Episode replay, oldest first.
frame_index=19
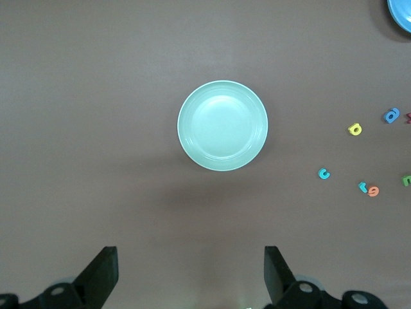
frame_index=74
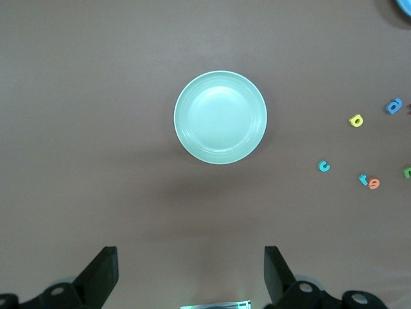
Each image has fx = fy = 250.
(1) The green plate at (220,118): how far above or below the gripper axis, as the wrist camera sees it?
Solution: up 11 cm
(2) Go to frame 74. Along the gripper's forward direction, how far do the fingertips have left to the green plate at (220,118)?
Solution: ~39 cm
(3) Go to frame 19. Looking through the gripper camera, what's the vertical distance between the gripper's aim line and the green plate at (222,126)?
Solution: up 10 cm
